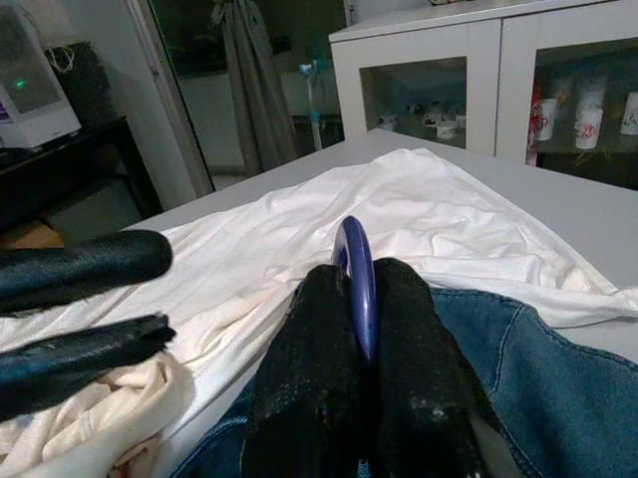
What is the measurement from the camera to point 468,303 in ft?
1.132

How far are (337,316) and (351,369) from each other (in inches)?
0.44

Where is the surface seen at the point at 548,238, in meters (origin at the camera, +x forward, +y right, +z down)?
(0.425, 0.245, 0.004)

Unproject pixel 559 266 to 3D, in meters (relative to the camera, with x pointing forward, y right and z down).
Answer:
(0.380, 0.230, 0.030)

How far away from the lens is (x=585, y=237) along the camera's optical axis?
0.428 metres

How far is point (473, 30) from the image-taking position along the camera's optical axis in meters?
0.793

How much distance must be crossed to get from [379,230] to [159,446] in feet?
1.045

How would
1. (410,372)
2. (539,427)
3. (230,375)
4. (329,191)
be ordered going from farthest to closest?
(329,191), (230,375), (539,427), (410,372)

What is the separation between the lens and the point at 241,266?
49.0 centimetres

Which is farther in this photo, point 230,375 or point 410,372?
point 230,375

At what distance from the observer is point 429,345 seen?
0.064 m

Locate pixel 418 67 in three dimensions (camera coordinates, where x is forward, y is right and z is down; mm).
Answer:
(897, 225, -376)

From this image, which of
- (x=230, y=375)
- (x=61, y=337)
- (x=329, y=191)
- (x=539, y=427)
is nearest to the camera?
(x=61, y=337)

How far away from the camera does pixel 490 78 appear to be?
0.820 m

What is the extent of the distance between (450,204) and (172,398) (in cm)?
38.3

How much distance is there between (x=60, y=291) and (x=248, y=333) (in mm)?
264

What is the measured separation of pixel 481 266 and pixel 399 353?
36.6 cm

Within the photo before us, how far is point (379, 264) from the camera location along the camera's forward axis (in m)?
0.091

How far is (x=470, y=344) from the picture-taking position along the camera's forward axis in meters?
0.313

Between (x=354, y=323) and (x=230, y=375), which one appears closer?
(x=354, y=323)

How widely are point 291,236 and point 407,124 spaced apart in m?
0.698

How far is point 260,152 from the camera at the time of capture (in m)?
1.502

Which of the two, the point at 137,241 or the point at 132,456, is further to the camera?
the point at 132,456
